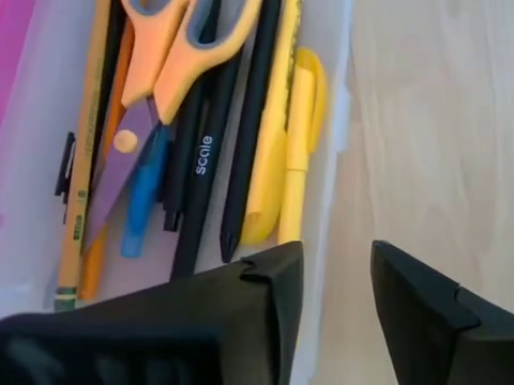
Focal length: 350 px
Operator: Would you say the yellow marker at (282,150) or the yellow pencil at (84,183) is farther from the gripper's fingertips? Answer in JSON.
Robot: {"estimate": "yellow pencil"}
Operator: To bring the scissors at (168,59) to the yellow marker at (282,150), is the motion to the right or to the left in the image? Answer in JSON.
Robot: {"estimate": "right"}
Operator: What's the vertical direction in the image for the gripper to retreat from the scissors at (168,59)? Answer in JSON.
Robot: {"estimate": "down"}
